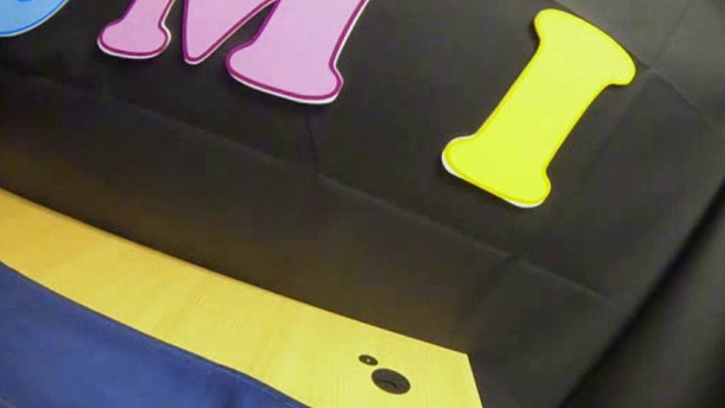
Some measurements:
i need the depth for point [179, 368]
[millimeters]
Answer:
415
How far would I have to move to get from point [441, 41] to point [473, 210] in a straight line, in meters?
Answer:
0.257
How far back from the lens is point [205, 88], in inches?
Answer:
21.6
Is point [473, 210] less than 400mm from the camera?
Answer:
no
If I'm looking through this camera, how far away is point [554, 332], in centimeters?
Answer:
63.0
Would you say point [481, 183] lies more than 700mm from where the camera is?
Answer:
no
